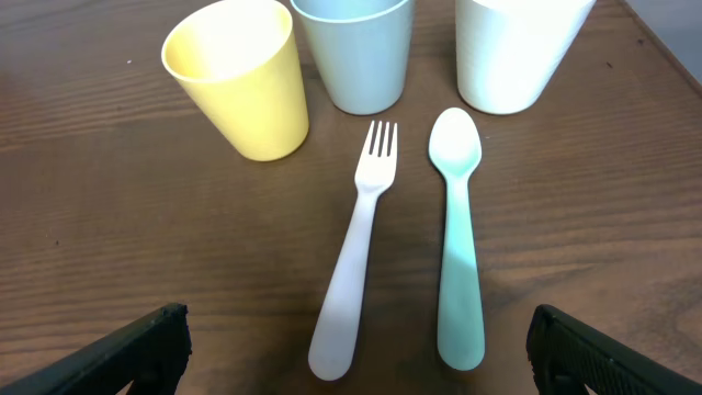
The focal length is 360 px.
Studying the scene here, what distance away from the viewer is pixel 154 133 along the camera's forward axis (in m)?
0.289

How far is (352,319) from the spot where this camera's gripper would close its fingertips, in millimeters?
96

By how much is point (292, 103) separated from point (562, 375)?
19.5 centimetres

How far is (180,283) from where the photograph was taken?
0.214 meters

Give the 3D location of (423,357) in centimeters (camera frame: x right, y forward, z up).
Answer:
(3.5, 17.6, -7.9)

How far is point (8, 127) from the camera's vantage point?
0.319 meters

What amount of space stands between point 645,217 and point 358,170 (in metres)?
0.169

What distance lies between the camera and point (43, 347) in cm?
20.4

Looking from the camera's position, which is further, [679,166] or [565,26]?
[679,166]

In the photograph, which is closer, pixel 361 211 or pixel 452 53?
pixel 361 211

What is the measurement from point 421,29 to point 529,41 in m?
0.146

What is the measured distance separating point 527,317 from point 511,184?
0.081 m

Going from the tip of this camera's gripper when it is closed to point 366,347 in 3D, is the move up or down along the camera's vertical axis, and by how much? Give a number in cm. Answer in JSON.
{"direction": "down", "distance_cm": 4.3}

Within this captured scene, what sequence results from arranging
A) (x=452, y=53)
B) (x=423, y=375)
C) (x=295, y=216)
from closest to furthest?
(x=423, y=375)
(x=295, y=216)
(x=452, y=53)

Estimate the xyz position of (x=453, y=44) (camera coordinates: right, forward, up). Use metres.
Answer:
(0.085, 0.300, 0.130)

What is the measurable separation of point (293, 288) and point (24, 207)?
225 mm

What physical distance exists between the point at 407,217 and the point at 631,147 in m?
0.151

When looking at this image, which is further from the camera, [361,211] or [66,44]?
[66,44]

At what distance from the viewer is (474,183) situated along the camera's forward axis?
0.225 metres

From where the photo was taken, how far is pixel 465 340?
17.3 cm

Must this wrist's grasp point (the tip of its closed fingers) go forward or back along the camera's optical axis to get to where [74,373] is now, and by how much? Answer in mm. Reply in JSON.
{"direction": "back", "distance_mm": 34}

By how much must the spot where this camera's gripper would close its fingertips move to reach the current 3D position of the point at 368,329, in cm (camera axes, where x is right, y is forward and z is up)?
(0.9, 9.1, -3.5)

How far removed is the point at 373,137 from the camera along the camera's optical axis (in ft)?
0.839

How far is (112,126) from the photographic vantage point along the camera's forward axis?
300 mm

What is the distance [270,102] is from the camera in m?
0.206

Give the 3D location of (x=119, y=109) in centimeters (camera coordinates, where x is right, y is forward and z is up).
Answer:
(-20.7, 31.2, 7.9)

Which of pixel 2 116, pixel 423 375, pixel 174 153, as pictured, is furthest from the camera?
pixel 2 116
